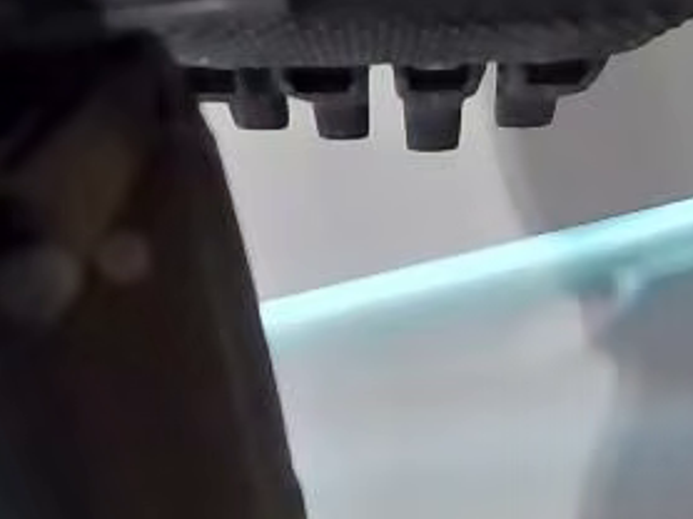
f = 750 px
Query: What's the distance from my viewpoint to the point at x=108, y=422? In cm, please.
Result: The distance between the lens and the point at x=108, y=422 is 5.3 centimetres.
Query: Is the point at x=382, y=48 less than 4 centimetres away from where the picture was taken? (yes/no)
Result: no
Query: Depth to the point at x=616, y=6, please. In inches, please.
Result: The depth of the point at x=616, y=6 is 2.7 inches.
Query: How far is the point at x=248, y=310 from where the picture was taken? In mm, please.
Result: Along the camera's viewing axis, the point at x=248, y=310 is 66 millimetres out.
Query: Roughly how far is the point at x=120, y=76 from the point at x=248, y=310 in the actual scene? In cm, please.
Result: distance from the point at x=120, y=76 to the point at x=248, y=310 is roughly 2.4 centimetres
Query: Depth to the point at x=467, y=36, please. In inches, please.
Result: In this image, the depth of the point at x=467, y=36 is roughly 2.8 inches.
